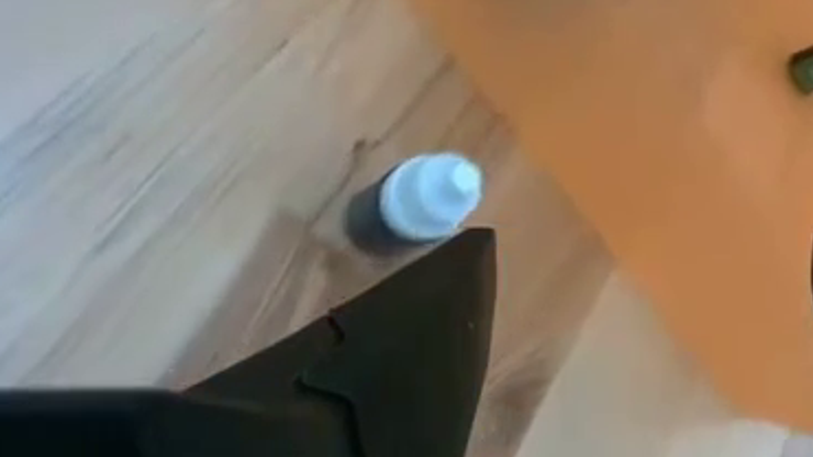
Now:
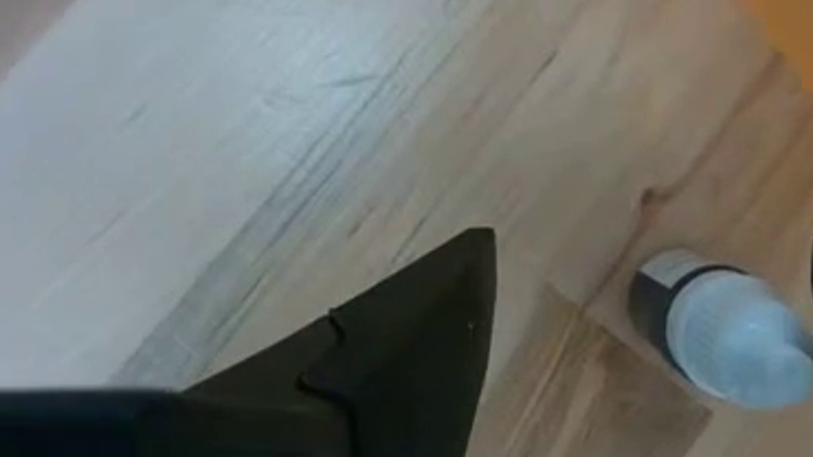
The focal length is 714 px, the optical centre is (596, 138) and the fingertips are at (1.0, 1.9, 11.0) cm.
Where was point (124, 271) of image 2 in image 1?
out of view
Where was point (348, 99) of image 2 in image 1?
[111, 53]
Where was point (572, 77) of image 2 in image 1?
[298, 60]
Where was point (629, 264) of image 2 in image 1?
[345, 193]
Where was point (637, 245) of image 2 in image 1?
[351, 180]
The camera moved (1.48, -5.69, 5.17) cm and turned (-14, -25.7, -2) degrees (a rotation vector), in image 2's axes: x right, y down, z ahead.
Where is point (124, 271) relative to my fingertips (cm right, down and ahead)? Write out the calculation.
In image 1: out of view, so can't triangulate
Depth by eye ≈ 12.0 cm
Right of the camera = (x - centre x) · depth / focal length = (124 - 596) · 12.0 / 714 = -7.9 cm
Down from the camera = (y - centre y) · depth / focal length = (271 - 138) · 12.0 / 714 = 2.2 cm
Offset = (right, down, depth) - fingertips = (-7.9, 2.2, 12.0) - (1.0, 1.9, 11.0) = (-8.9, 0.3, 1.0) cm
Between the fingers? no
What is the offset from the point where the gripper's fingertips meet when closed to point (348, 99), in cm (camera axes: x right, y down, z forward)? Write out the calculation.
In image 1: (111, 53)
Lens distortion: small
Without the rotation = (111, 53) rotated by (14, 25.7, 2) degrees = (482, -115)
Shift in y = -115 - 99 = -214 px
Pixels from centre = -115 - 138 = -253 px
Depth = (focal length · move down - pixels from centre · move ahead) / shift = (714 · (-5.69) - (-253) · 5.17) / (-214) = (-4062.66 - (-1308.01)) / (-214) = -2754.65 / (-214) = 12.9 cm
Right of the camera = (x - centre x) · depth / focal length = (348 - 596) · 12.9 / 714 = -4.5 cm
Down from the camera = (y - centre y) · depth / focal length = (99 - 138) · 12.9 / 714 = -0.7 cm
Offset = (right, down, depth) - fingertips = (-4.5, -0.7, 12.9) - (1.0, 1.9, 11.0) = (-5.5, -2.6, 1.9) cm
Between the fingers? no
